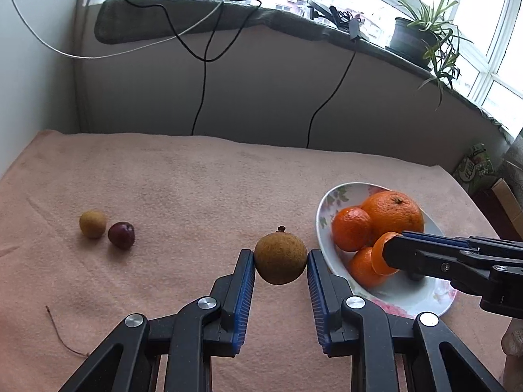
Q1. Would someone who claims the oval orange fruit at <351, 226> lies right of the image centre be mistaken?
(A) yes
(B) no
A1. (B) no

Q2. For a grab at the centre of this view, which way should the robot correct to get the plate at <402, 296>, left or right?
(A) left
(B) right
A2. (B) right

